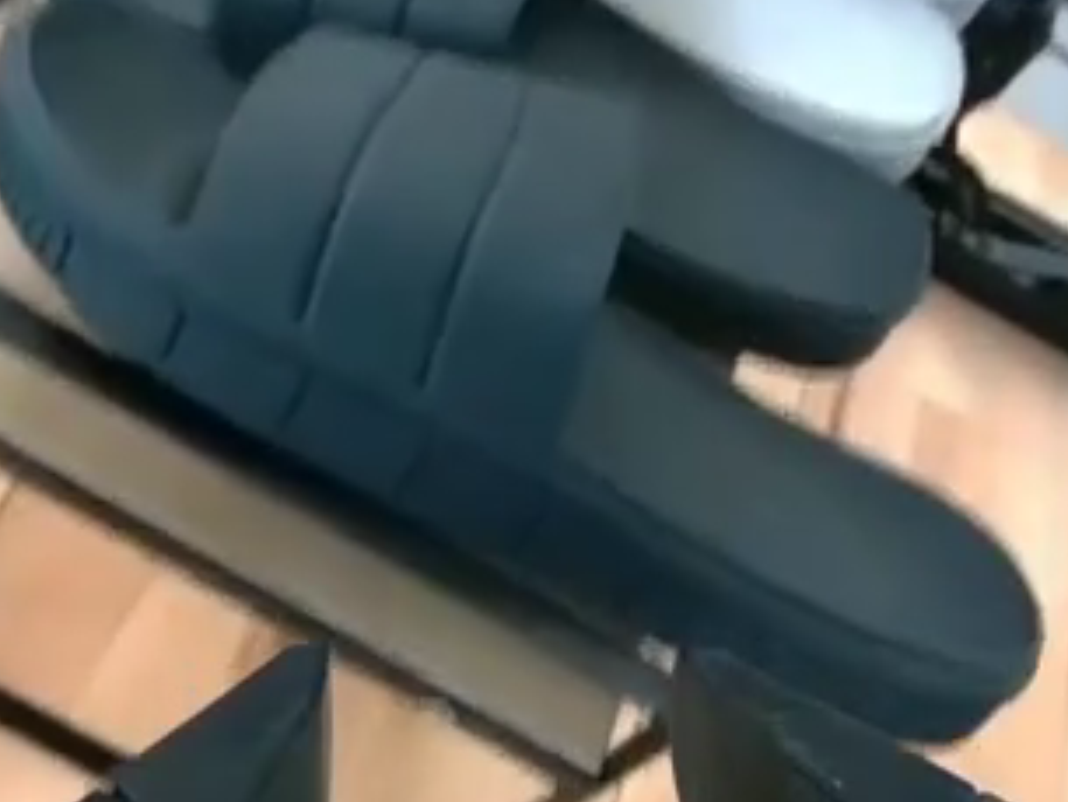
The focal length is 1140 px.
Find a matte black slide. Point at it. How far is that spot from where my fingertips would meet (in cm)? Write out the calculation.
Where the fingertips would meet: at (507, 695), depth ≈ 11.0 cm
Matte black slide: at (327, 229), depth ≈ 18.3 cm
Forward = object depth - fingertip depth = 18.3 - 11.0 = 7.3 cm
Right of the fingertips ≈ -2.2 cm
Down from the fingertips ≈ -6.2 cm
Straight-line distance = √(forward² + right² + down²) = √(7.3² + (-2.2)² + (-6.2)²) = 9.8 cm
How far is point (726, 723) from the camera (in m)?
0.090
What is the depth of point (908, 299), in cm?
28.7
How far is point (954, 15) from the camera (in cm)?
37.7
